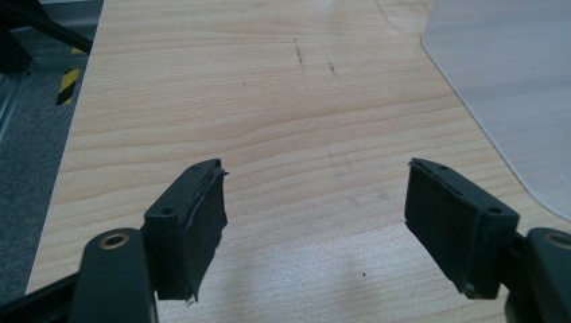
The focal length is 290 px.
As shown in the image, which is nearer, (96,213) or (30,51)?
(96,213)

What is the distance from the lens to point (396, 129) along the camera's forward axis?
0.180 metres

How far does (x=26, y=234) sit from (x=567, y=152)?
98.9cm

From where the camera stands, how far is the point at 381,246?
0.139 meters

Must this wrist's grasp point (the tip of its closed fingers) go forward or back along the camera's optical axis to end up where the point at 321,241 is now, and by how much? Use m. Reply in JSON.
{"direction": "forward", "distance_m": 0.027}

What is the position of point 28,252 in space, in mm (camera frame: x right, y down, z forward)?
(-609, 215, 689)

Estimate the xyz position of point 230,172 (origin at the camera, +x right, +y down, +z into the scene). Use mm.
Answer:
(-30, 6, 161)

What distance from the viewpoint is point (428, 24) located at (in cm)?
22.9

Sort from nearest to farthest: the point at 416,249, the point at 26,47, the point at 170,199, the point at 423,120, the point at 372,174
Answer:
the point at 170,199, the point at 416,249, the point at 372,174, the point at 423,120, the point at 26,47

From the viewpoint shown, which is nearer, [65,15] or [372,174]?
[372,174]

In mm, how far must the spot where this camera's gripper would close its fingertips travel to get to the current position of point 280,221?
41

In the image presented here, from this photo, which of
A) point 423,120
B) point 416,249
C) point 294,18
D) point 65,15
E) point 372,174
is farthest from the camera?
point 65,15

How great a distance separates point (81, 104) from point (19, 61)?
1.194 metres

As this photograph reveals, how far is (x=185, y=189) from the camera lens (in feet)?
0.257

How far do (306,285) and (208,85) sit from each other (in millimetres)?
143

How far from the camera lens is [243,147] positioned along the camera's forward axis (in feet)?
0.561

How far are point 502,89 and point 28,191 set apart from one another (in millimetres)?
1031

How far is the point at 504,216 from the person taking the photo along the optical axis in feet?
0.223

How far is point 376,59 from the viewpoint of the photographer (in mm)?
219

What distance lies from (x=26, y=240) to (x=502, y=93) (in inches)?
37.81

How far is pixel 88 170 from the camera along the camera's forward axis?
159 mm

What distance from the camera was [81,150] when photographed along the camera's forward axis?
167 millimetres

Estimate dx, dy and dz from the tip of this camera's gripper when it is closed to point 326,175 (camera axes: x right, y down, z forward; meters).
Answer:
(0.013, 0.000, 0.047)

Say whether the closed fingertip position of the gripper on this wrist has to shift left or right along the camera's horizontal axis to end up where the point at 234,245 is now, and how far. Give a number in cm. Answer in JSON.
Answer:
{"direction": "left", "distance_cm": 3.4}

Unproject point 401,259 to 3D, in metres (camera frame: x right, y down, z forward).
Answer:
(0.054, 0.045, 0.136)

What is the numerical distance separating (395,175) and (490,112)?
3.44 inches

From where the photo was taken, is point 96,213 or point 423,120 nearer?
point 96,213
